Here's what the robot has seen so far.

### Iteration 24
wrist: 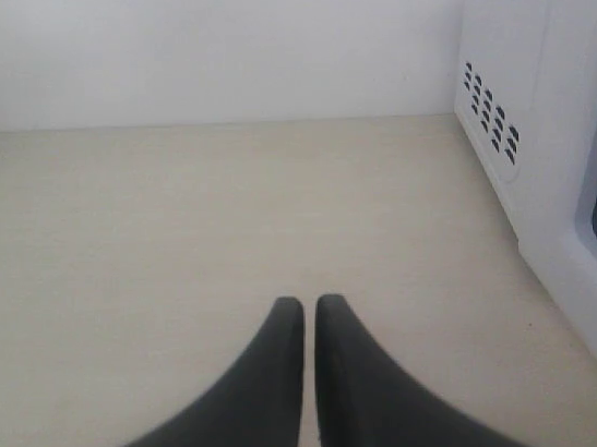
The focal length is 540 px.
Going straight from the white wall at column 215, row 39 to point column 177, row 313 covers thirty-five centimetres.

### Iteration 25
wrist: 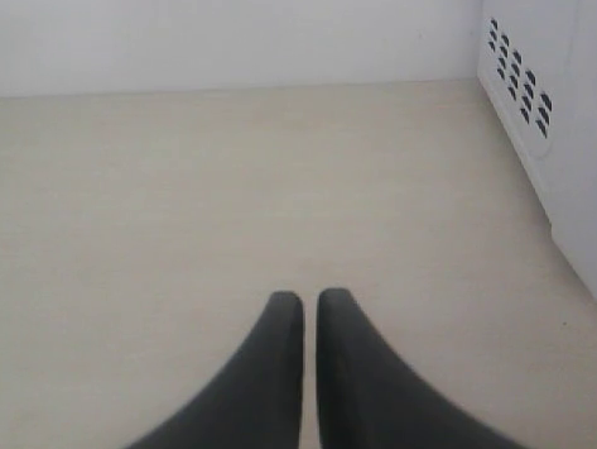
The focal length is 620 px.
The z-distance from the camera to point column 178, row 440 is seven centimetres.
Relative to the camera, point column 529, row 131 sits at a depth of forty-three centimetres.
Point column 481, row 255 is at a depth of forty centimetres.
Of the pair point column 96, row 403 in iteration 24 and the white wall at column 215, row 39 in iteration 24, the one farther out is the white wall at column 215, row 39 in iteration 24.
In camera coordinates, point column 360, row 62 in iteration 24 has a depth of sixty-one centimetres.
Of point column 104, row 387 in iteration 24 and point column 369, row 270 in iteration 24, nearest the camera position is point column 104, row 387 in iteration 24.
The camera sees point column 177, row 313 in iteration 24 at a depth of thirty-seven centimetres.
